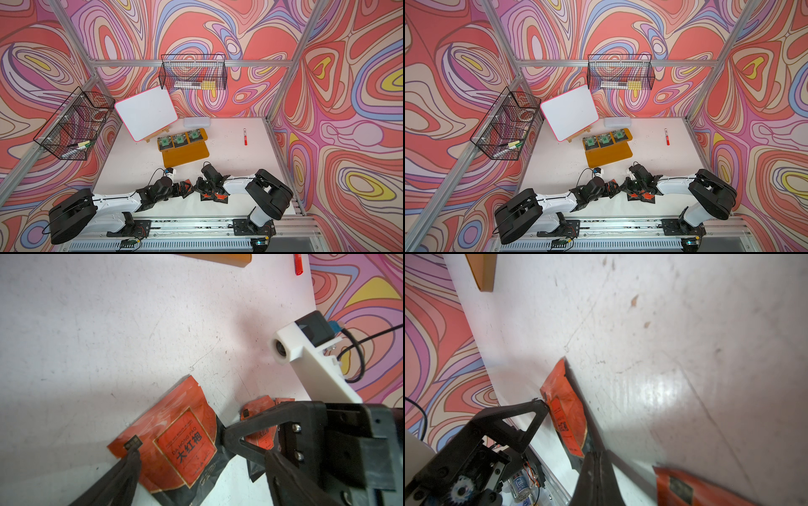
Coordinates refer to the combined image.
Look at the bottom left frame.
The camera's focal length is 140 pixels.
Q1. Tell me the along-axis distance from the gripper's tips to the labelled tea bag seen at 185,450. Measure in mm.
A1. Still 16 millimeters.

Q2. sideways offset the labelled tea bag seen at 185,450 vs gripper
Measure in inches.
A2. Approximately 0.5 inches left.

